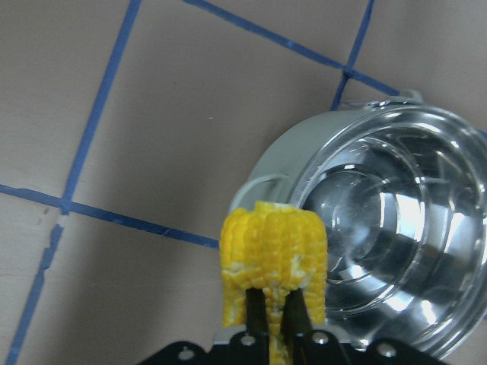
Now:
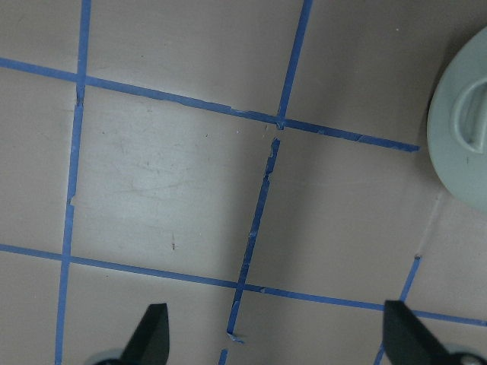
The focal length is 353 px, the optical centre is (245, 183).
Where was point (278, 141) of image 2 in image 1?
[61, 229]
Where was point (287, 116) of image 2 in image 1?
[74, 199]
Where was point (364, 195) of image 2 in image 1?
[171, 300]
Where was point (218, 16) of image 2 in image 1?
out of view
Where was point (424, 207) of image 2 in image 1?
hidden
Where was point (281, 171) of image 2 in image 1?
[65, 266]
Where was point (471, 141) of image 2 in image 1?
hidden
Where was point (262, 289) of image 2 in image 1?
out of view
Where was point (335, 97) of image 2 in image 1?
[136, 183]
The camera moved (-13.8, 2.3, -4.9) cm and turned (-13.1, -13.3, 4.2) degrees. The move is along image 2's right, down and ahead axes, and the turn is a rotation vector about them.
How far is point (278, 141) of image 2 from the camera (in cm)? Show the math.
Match in image 1: (61, 229)
Lens distortion: small
Without the rotation = (61, 229) rotated by (13.1, 13.3, -4.2) degrees = (157, 157)
Parallax in x = 157 - 278 = -121 px
Pixels from centre = 157 - 245 = -88 px
Depth = (focal length × move right - pixels from centre × move ahead) / parallax = (353 × (-13.8) - (-88) × (-4.9)) / (-121) = (-4871.4 - 431.2) / (-121) = -5302.6 / (-121) = 43.8 cm
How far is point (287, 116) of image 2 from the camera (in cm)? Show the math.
Match in image 1: (74, 199)
Lens distortion: small
Without the rotation = (74, 199) rotated by (13.1, 13.3, -4.2) degrees = (164, 128)
Parallax in x = 164 - 287 = -123 px
Pixels from centre = 164 - 245 = -81 px
Depth = (focal length × move right - pixels from centre × move ahead) / parallax = (353 × (-13.8) - (-81) × (-4.9)) / (-123) = (-4871.4 - 396.9) / (-123) = -5268.3 / (-123) = 42.8 cm
